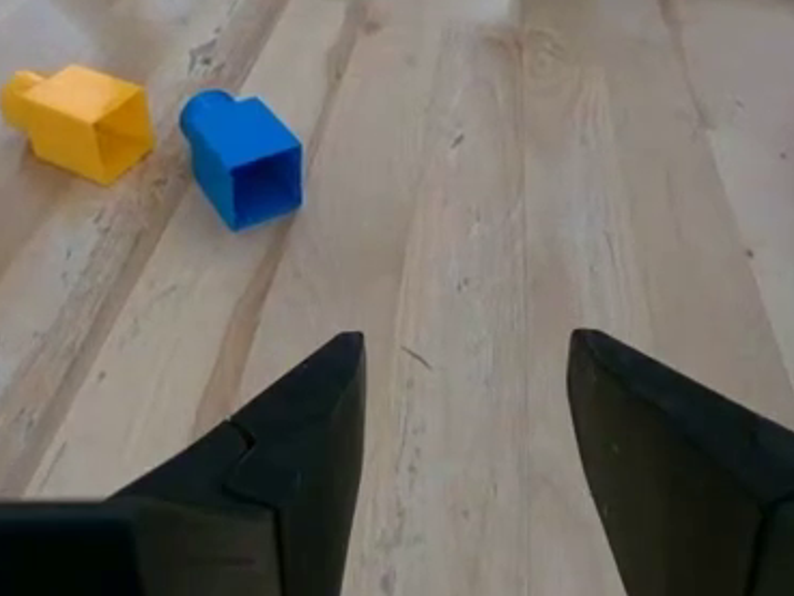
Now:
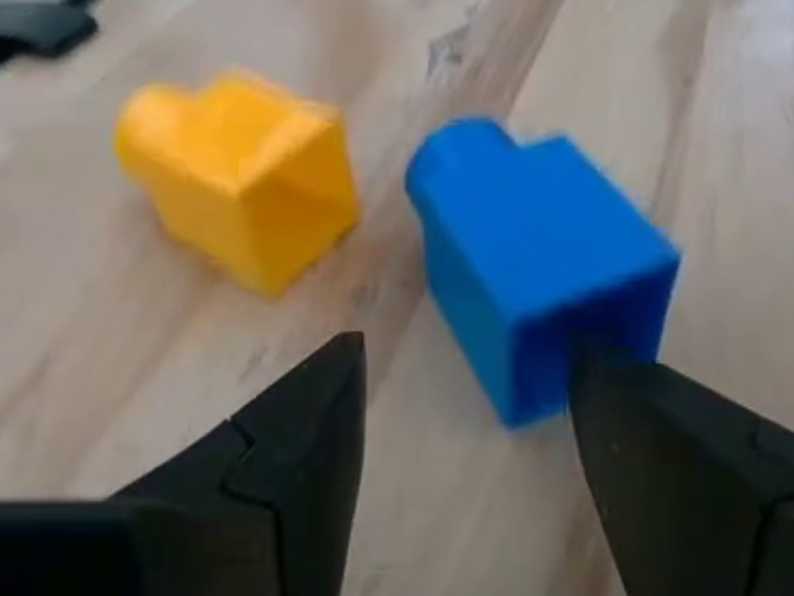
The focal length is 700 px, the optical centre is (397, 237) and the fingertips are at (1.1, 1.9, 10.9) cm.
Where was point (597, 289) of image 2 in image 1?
[264, 156]
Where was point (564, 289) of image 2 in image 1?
[252, 157]
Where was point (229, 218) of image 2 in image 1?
[86, 137]
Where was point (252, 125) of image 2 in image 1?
[94, 89]
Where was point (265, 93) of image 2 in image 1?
[96, 74]
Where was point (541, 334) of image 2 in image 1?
[241, 174]
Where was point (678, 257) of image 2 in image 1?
[301, 145]
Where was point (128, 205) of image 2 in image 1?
[4, 143]
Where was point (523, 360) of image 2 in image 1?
[236, 194]
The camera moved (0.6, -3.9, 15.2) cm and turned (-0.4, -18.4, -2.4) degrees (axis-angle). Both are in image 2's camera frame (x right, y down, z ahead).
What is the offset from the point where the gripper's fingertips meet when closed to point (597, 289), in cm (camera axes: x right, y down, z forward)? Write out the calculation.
Match in image 1: (264, 156)
Lens distortion: small
Without the rotation = (264, 156) rotated by (0.4, 18.4, 2.4) degrees = (494, 151)
Parallax in y = 151 − 289 = -138 px
Pixels from centre = 151 − 237 = -86 px
Depth = (focal length × move down − pixels from centre × move ahead) ÷ parallax = (700 × (-3.9) − (-86) × 15.2) ÷ (-138) = (-2730 − (-1307.2)) ÷ (-138) = -1422.8 ÷ (-138) = 10.3 cm
Right of the camera = (x − centre x) × depth ÷ focal length = (597 − 397) × 10.3 ÷ 700 = 2.9 cm
Down from the camera = (y − centre y) × depth ÷ focal length = (289 − 237) × 10.3 ÷ 700 = 0.8 cm
Offset = (right, down, depth) − fingertips = (2.9, 0.8, 10.3) − (1.1, 1.9, 10.9) = (1.8, -1.1, -0.6) cm
If I closed now, would that point be between the fingertips? maybe
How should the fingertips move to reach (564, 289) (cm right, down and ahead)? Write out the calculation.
Match in image 1: (252, 157)
Lens distortion: small
Without the rotation = (252, 157) rotated by (0.4, 18.4, 2.4) degrees = (483, 152)
Parallax in y = 152 − 289 = -137 px
Pixels from centre = 152 − 237 = -85 px
Depth = (focal length × move down − pixels from centre × move ahead) ÷ parallax = (700 × (-3.9) − (-85) × 15.2) ÷ (-137) = (-2730 − (-1292)) ÷ (-137) = -1438 ÷ (-137) = 10.5 cm
Right of the camera = (x − centre x) × depth ÷ focal length = (564 − 397) × 10.5 ÷ 700 = 2.5 cm
Down from the camera = (y − centre y) × depth ÷ focal length = (289 − 237) × 10.5 ÷ 700 = 0.8 cm
Offset = (right, down, depth) − fingertips = (2.5, 0.8, 10.5) − (1.1, 1.9, 10.9) = (1.4, -1.1, -0.4) cm
If I closed now, would that point be between the fingertips? maybe
